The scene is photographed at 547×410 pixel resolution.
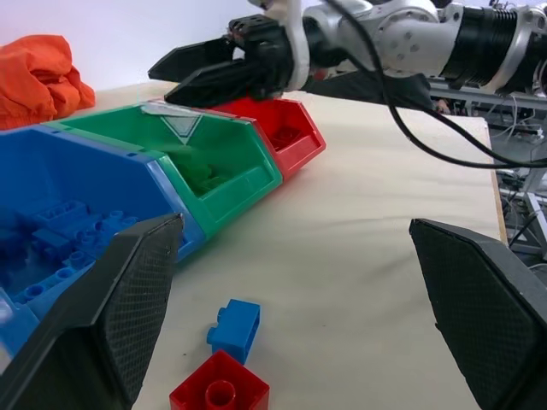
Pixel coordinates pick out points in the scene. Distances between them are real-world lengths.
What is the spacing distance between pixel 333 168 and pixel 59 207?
0.978 feet

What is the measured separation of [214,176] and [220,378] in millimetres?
227

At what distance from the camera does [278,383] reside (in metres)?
0.17

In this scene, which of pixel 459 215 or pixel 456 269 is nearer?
pixel 456 269

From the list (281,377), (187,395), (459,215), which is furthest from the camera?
(459,215)

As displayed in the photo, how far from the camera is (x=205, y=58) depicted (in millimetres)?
297

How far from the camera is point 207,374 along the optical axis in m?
0.15

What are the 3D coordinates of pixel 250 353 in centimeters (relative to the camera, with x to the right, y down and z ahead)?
(-1.2, 8.0, 18.3)

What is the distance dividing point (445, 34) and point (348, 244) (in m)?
0.18

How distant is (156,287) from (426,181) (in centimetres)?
38.7

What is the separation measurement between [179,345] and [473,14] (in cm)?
31.8

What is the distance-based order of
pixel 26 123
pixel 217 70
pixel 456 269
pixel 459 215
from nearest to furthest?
pixel 456 269
pixel 217 70
pixel 459 215
pixel 26 123

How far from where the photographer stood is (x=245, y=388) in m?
0.15

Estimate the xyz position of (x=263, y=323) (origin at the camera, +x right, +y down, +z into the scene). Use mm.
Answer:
(-6, 71, 203)

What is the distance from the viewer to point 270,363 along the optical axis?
178 mm

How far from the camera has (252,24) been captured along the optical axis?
26.3 centimetres

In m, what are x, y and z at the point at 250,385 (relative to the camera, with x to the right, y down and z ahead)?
(-0.010, 0.079, 0.148)

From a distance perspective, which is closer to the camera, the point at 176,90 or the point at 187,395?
the point at 187,395

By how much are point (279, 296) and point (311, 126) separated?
24.1 centimetres

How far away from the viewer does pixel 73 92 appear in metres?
0.52

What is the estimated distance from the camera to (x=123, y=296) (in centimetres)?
6.4

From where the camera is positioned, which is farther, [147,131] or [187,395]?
[147,131]

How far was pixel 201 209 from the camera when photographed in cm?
23.8
